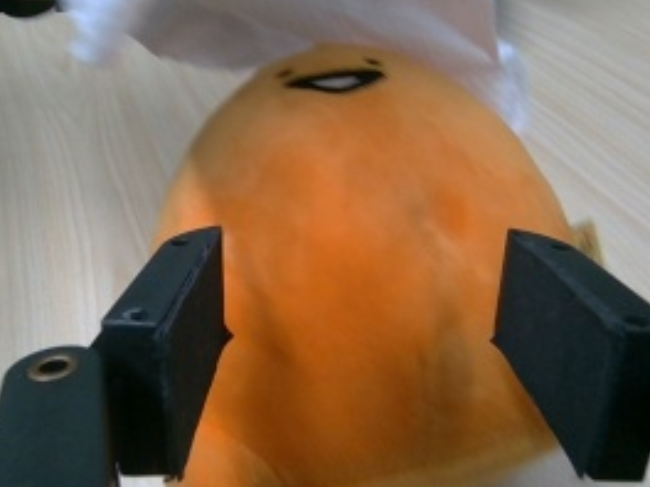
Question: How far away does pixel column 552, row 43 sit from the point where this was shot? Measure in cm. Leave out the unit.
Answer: 34.7

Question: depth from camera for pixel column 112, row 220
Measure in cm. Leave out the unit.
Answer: 26.8

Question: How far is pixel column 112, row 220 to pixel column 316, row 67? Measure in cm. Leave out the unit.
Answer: 15.7

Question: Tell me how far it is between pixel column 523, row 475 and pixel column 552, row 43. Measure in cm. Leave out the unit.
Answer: 28.1

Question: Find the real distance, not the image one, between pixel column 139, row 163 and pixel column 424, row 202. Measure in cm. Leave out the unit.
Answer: 21.5

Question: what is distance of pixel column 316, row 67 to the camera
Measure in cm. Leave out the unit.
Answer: 16.0

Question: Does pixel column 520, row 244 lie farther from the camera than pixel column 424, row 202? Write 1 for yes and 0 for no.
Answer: 0

